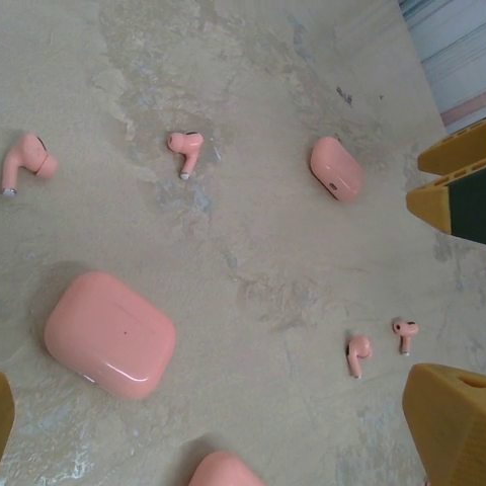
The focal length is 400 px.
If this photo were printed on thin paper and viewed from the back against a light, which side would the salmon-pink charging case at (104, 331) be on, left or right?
Right.

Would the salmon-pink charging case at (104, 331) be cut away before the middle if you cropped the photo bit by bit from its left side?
Yes.

